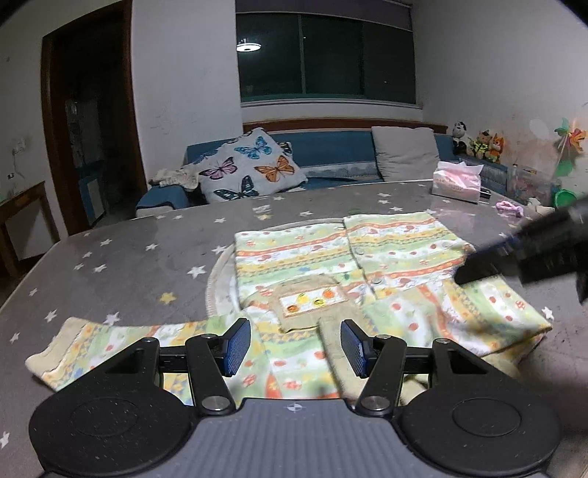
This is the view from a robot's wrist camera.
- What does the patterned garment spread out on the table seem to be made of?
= It seems to be made of soft, thin fabric.
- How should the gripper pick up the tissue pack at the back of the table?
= Grip it gently by its sides so that it doesn't get crushed.
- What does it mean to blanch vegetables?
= Boil them briefly, then cool them in ice water.
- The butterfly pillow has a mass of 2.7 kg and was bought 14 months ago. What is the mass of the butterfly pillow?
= 2.7 kg
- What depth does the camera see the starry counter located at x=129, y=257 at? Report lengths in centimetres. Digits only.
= 39.0
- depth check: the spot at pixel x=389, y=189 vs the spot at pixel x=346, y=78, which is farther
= spot at pixel x=346, y=78
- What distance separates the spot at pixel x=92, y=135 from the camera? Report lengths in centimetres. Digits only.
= 270.0
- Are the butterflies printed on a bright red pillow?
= No, the pillow is white.
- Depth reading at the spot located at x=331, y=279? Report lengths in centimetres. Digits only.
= 30.9
